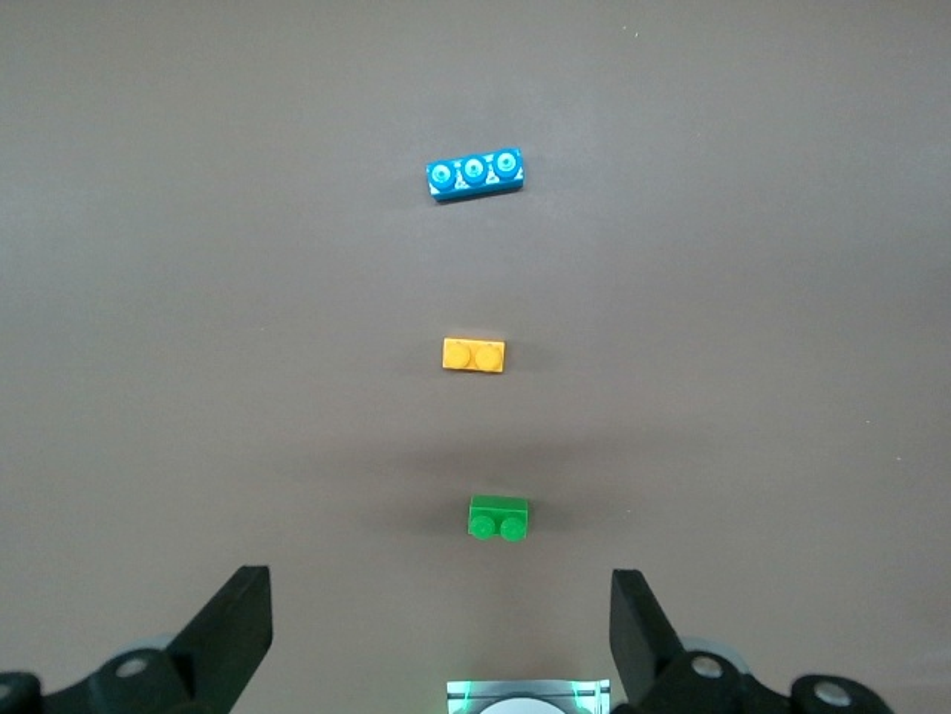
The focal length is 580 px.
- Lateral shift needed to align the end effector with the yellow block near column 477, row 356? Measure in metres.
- 0.007m right
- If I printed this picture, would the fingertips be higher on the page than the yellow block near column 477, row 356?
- no
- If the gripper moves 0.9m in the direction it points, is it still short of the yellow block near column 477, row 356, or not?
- no
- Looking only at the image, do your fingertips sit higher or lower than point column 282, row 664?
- higher
